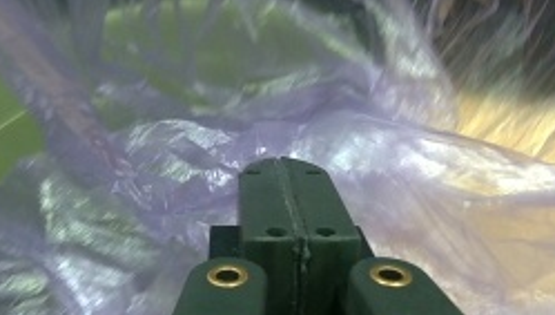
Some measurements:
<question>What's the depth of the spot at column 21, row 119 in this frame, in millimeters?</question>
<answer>258</answer>
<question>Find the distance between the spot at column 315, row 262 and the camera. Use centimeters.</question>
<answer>8.6</answer>
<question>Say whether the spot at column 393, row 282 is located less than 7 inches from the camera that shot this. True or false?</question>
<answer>true</answer>
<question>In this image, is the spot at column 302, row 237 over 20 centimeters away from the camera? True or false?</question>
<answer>false</answer>
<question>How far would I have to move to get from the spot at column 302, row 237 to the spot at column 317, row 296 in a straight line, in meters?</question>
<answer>0.011</answer>
